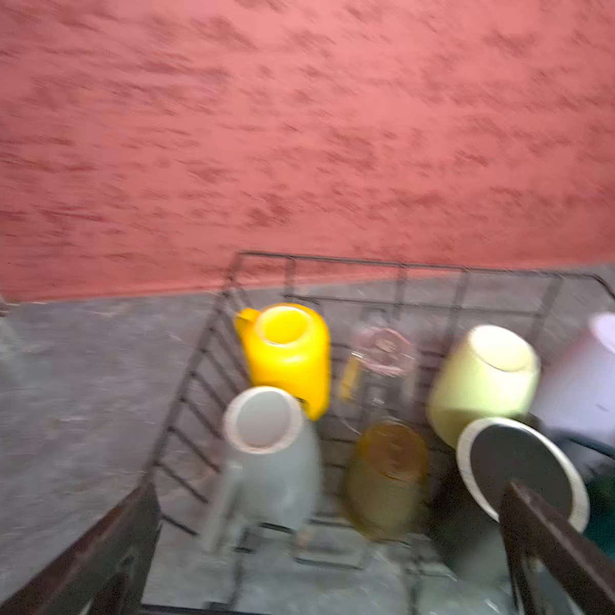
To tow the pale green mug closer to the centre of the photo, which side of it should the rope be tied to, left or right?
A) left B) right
A)
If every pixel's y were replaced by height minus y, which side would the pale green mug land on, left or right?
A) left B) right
B)
